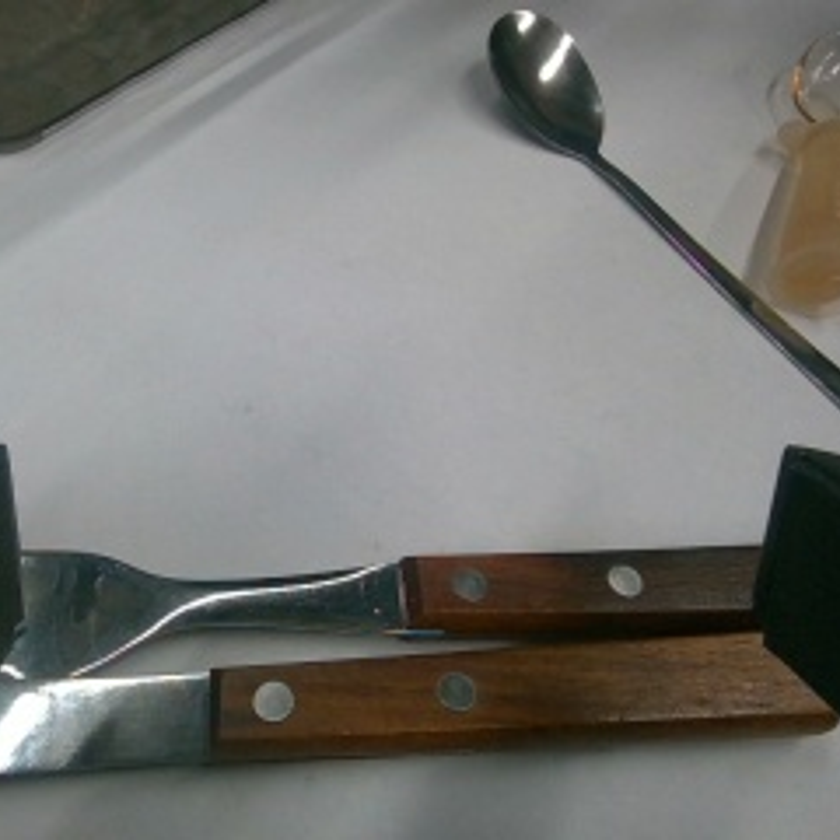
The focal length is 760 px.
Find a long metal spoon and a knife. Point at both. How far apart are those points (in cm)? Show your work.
Long metal spoon: pixel (544, 71), depth ~ 22.2 cm
Knife: pixel (677, 684), depth ~ 11.6 cm
Gap across the image ~ 14.3 cm
Depth gap = 22.2 - 11.6 = 10.6 cm
Distance = sqrt(gap across the image**2 + depth gap**2) = sqrt(14.3**2 + 10.6**2) = 17.8 cm
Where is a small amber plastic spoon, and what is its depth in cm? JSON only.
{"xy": [820, 274], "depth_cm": 17.9}
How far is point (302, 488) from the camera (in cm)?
14.7
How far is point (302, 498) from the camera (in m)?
0.146
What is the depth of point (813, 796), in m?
0.118
